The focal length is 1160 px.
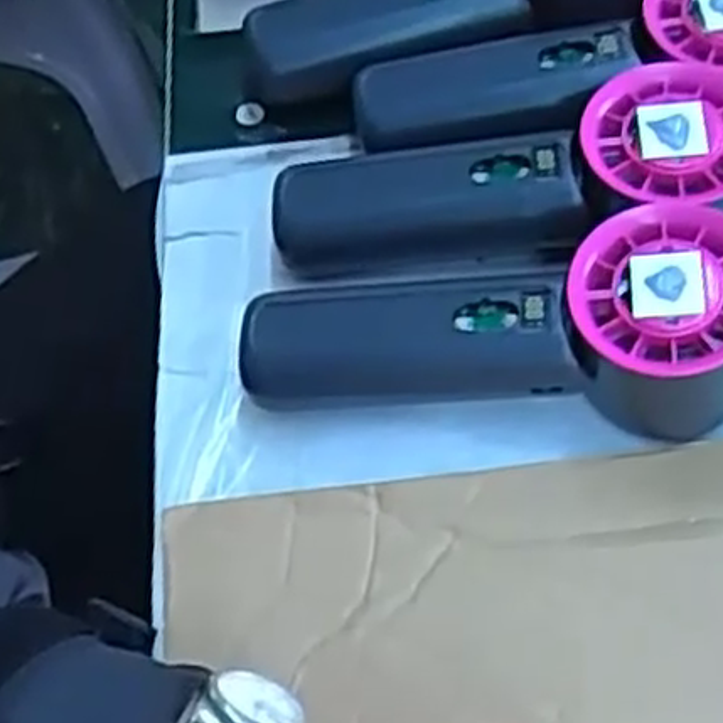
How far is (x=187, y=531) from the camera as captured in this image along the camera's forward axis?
35.3cm

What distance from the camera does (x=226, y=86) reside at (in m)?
0.448

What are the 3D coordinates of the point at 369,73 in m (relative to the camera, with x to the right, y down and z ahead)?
(0.003, -0.100, 0.407)

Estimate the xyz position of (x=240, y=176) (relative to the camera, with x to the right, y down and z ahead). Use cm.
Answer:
(-4.3, -6.7, 42.8)

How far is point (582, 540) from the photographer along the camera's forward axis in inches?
13.46

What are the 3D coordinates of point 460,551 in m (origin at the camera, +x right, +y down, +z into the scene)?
(0.030, 0.056, 0.344)

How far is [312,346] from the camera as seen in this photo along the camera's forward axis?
0.356 metres

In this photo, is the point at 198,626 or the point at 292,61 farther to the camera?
the point at 292,61

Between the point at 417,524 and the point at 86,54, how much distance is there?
0.748 m

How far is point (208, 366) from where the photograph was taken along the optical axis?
0.385m

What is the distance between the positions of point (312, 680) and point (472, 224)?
148 millimetres

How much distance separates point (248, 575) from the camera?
346 mm

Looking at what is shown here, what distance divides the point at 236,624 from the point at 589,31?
0.740 ft

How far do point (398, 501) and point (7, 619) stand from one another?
0.364 feet

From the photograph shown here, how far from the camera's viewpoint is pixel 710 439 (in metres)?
0.349

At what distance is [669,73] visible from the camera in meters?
0.363

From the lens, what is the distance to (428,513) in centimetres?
34.9

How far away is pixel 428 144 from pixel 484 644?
0.530 feet

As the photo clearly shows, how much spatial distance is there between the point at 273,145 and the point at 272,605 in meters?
0.176
